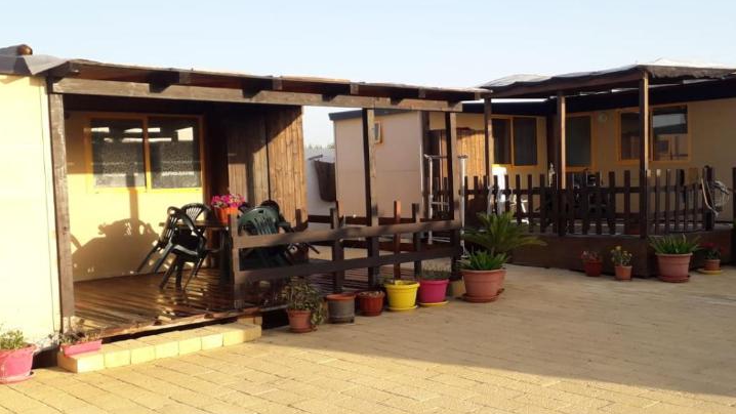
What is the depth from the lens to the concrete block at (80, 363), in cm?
566.8
